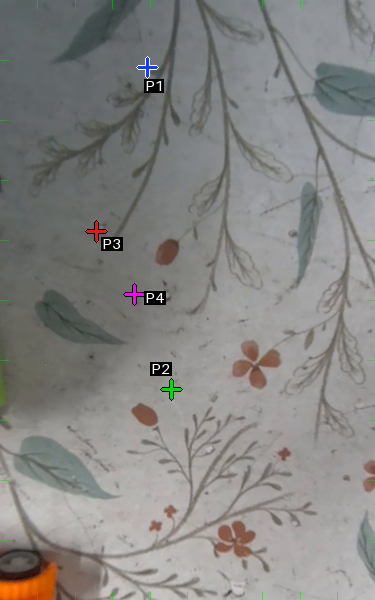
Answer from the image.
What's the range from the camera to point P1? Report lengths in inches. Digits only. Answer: 5.0
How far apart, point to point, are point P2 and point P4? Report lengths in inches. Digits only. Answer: 1.2
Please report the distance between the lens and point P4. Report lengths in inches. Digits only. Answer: 4.7
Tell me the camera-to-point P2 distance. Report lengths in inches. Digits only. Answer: 4.6
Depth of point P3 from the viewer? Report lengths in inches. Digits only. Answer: 4.8
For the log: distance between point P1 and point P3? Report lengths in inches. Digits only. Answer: 1.9
